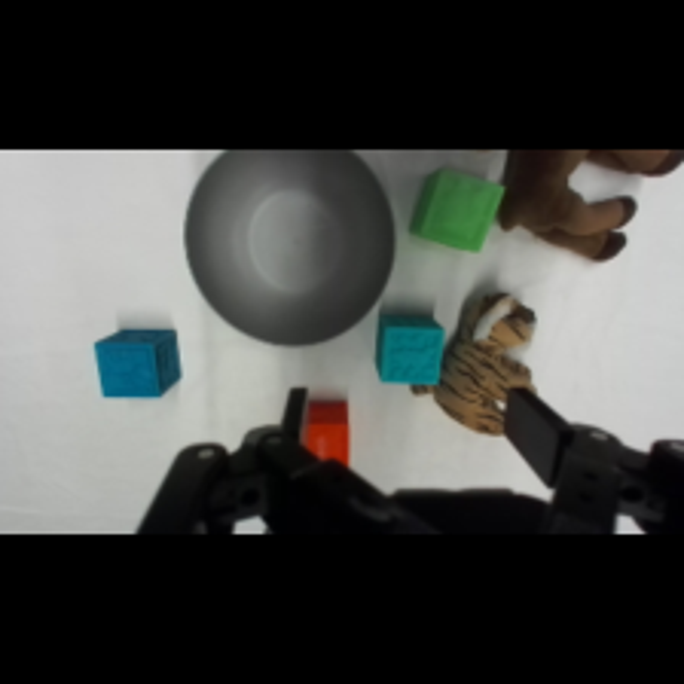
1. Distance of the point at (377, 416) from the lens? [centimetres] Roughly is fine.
Roughly 41 cm from the viewpoint.
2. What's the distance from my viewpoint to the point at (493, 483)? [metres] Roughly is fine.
About 0.44 m.
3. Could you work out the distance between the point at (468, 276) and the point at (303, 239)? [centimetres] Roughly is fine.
About 17 cm apart.
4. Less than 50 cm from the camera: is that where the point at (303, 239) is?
yes
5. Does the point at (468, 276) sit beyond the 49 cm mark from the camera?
no
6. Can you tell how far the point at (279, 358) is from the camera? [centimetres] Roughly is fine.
I'd estimate 39 cm.
